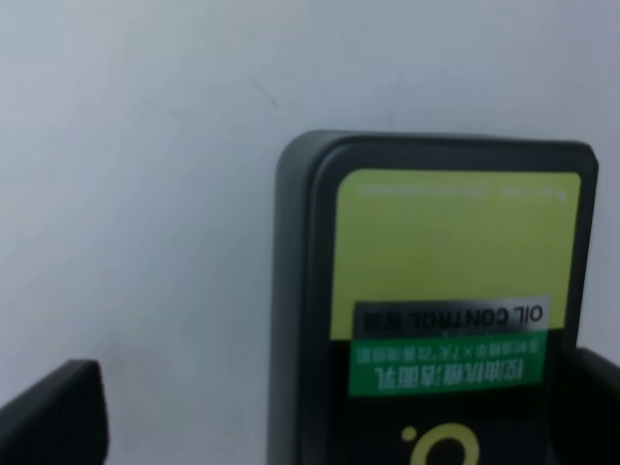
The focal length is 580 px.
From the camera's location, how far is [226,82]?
138 mm

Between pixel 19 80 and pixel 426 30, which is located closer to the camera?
pixel 19 80

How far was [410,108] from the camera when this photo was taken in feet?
0.506

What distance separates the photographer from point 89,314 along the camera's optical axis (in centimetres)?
14.3

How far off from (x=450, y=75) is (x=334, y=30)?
0.113 ft

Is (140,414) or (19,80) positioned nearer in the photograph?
(19,80)

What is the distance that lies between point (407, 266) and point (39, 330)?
3.48 inches

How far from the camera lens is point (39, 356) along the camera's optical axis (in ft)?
0.466

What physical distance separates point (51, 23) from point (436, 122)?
9.5 centimetres

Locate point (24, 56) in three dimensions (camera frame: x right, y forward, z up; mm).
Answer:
(-60, 124, 38)

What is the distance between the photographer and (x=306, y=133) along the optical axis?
141mm

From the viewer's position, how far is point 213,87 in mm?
138

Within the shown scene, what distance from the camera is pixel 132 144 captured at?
136 millimetres

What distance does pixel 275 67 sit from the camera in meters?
0.141

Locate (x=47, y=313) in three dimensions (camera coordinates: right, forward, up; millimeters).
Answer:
(-62, 140, -18)

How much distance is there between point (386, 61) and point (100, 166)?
7.4 centimetres

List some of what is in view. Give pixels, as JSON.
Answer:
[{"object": "bottle", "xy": [436, 310]}]
